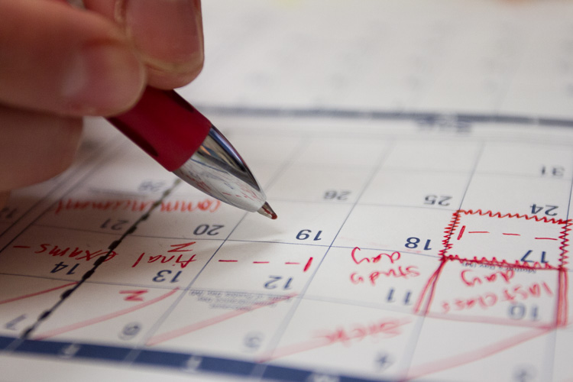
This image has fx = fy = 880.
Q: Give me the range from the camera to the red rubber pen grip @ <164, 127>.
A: 16.6 centimeters
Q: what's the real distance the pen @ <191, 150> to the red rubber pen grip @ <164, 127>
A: 0.7 centimeters
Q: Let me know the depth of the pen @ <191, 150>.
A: 16.7 centimeters
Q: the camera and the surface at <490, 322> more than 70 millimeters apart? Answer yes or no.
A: yes
